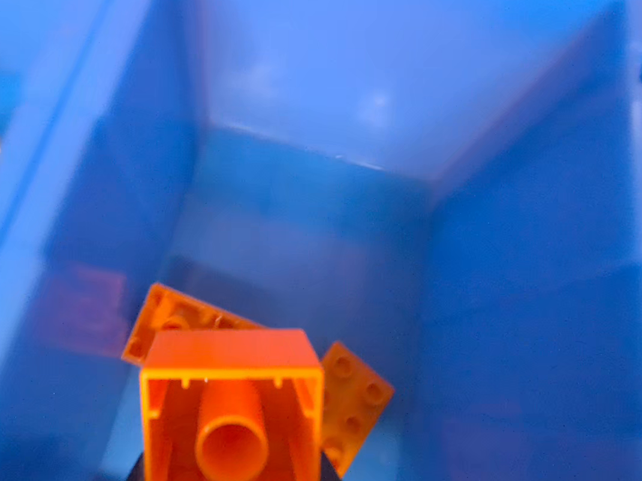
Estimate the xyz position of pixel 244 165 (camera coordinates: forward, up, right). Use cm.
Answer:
(21.4, 3.8, -4.2)

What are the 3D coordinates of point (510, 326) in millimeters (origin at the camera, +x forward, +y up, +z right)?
(148, -26, 58)

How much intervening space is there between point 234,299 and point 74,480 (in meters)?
0.095

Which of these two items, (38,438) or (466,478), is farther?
(466,478)

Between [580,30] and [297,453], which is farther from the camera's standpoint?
[580,30]

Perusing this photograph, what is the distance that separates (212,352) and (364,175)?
168 millimetres

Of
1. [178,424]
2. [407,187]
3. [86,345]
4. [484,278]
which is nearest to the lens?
[178,424]

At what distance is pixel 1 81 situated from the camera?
19.4cm

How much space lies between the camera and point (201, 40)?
0.159 m

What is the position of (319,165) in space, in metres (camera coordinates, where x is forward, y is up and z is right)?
(0.224, 0.038, -0.003)

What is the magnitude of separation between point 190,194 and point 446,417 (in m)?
0.146

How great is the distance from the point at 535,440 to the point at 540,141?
3.53 inches

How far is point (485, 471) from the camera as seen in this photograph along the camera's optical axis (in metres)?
0.139

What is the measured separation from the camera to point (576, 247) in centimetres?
13.1

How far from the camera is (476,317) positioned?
0.168 metres

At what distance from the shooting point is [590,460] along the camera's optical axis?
10.9 cm

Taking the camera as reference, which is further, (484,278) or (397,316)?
(397,316)

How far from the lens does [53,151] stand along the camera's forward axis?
8.5cm

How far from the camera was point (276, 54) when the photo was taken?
0.553ft

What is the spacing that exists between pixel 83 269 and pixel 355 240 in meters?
0.142

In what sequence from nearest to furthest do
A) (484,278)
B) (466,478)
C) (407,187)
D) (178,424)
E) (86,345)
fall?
(178,424), (86,345), (466,478), (484,278), (407,187)

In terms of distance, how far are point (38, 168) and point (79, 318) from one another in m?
0.042

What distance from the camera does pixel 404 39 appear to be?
15.8 centimetres
